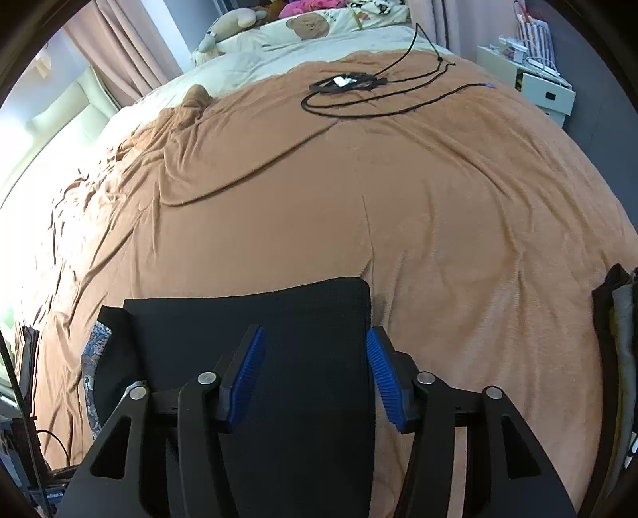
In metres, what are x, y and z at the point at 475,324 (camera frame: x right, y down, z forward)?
(0.119, 0.039, 0.161)

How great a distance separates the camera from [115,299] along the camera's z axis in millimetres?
309

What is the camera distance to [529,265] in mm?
166

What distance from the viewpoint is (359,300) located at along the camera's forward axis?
185mm

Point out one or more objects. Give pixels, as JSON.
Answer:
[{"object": "coiled black cable", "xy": [359, 87]}]

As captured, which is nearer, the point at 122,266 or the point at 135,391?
the point at 135,391

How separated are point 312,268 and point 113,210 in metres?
0.57

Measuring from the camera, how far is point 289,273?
239mm

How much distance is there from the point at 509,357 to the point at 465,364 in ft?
0.12

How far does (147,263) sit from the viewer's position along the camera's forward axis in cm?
32.5

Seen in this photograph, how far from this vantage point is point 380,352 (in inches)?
3.71

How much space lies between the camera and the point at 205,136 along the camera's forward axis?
1.414ft

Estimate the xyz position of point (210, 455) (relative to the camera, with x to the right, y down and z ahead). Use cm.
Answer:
(-2.5, 4.4, 4.5)

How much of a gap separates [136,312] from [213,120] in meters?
0.44

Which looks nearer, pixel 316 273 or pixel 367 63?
pixel 316 273

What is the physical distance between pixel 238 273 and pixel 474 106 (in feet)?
1.39

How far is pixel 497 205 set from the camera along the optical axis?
206 millimetres

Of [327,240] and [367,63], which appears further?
[367,63]
